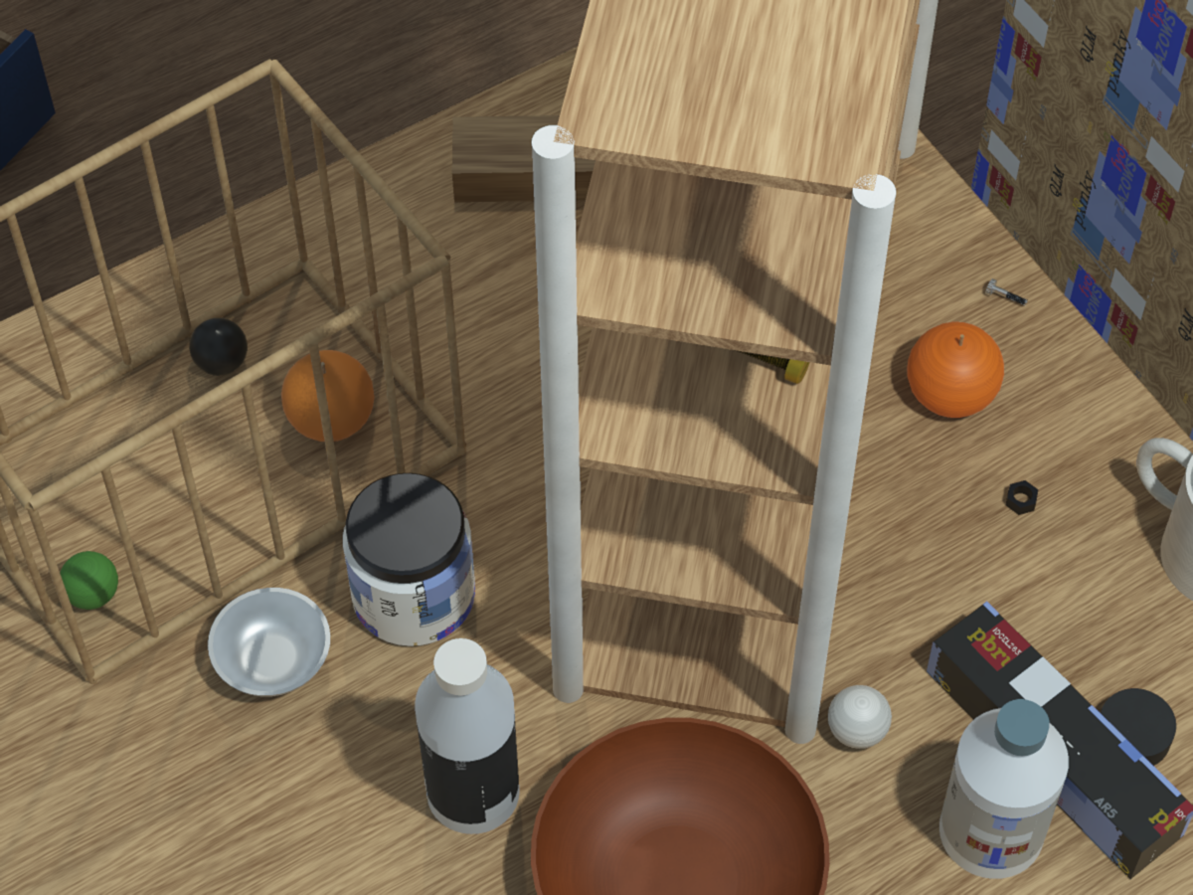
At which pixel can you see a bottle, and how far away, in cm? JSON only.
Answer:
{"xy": [1003, 790], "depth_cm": 155.2}

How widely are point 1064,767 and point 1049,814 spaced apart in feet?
0.129

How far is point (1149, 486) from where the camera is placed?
1760 mm

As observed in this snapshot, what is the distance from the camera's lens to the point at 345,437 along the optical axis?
179.5 cm

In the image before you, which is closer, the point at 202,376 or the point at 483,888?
the point at 483,888

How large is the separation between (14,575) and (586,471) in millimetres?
384

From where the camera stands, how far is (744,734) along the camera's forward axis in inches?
64.75

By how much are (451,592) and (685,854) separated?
22.0 cm

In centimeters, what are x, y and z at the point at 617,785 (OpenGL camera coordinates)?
(1.3, -21.0, -165.9)

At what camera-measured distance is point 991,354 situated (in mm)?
1786

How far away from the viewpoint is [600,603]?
1.737 metres

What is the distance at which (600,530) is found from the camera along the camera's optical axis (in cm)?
160.8

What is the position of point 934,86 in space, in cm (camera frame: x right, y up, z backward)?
(39.4, 42.2, -311.8)

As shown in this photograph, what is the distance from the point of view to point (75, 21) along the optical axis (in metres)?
3.176

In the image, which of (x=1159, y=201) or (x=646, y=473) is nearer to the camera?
(x=646, y=473)

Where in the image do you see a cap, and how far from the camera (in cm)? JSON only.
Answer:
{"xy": [1142, 721], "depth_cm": 167.9}

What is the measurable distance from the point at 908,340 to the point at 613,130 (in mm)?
650

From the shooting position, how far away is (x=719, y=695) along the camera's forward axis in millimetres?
1701
